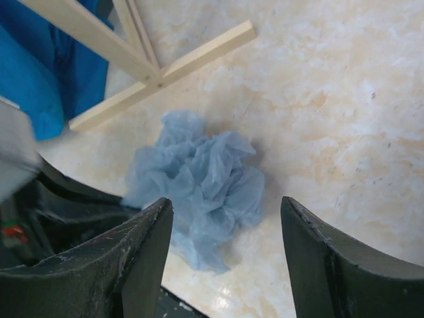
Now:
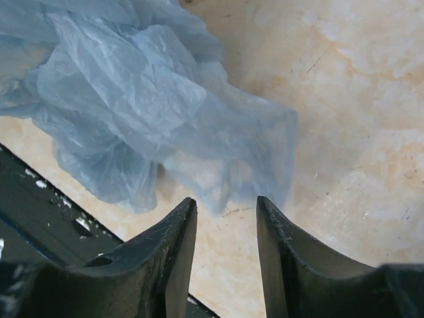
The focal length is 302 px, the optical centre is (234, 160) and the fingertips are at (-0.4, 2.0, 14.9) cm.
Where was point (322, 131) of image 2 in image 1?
[261, 153]
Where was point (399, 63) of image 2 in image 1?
[304, 96]
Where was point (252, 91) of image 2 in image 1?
[210, 134]
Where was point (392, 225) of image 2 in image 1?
[329, 212]
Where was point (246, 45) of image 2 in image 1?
[201, 105]
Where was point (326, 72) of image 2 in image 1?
[256, 111]
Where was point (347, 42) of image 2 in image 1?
[266, 90]
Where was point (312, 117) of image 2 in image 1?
[253, 144]
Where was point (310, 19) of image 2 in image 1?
[239, 81]
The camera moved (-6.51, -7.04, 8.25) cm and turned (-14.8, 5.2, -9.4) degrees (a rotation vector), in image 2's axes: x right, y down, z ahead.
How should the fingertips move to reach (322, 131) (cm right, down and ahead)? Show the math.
Match in image 1: (261, 153)
Lens distortion: small
With the camera's turn undone = (261, 153) rotated by (14.8, -5.2, 9.4) degrees = (241, 76)
Parallax in x = 241 − 322 = -81 px
Pixels from centre = 241 − 234 = 7 px
Depth = (focal length × move right − pixels from centre × move ahead) ÷ parallax = (302 × (-6.51) − 7 × 8.25) ÷ (-81) = (-1966.02 − 57.75) ÷ (-81) = -2023.77 ÷ (-81) = 25.0 cm
Right of the camera = (x − centre x) × depth ÷ focal length = (322 − 234) × 25.0 ÷ 302 = 7.3 cm
Down from the camera = (y − centre y) × depth ÷ focal length = (131 − 160) × 25.0 ÷ 302 = -2.4 cm
From the fingertips = (right, down, depth) − fingertips = (7.3, -2.4, 25.0) − (-0.4, 2.0, 14.9) = (7.7, -4.4, 10.1) cm
Between the fingers? no
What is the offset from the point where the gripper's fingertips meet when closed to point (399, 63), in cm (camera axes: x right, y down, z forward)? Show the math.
Match in image 1: (304, 96)
Lens distortion: small
With the camera's turn undone = (304, 96) rotated by (14.8, -5.2, 9.4) degrees = (297, 22)
Parallax in x = 297 − 399 = -102 px
Pixels from centre = 297 − 234 = 63 px
Depth = (focal length × move right − pixels from centre × move ahead) ÷ parallax = (302 × (-6.51) − 63 × 8.25) ÷ (-102) = (-1966.02 − 519.75) ÷ (-102) = -2485.77 ÷ (-102) = 24.4 cm
Right of the camera ≈ 13.6 cm
Down from the camera ≈ -7.9 cm
From the fingertips = (right, down, depth) − fingertips = (13.6, -7.9, 24.4) − (-0.4, 2.0, 14.9) = (14.0, -9.9, 9.5) cm
Between the fingers? no
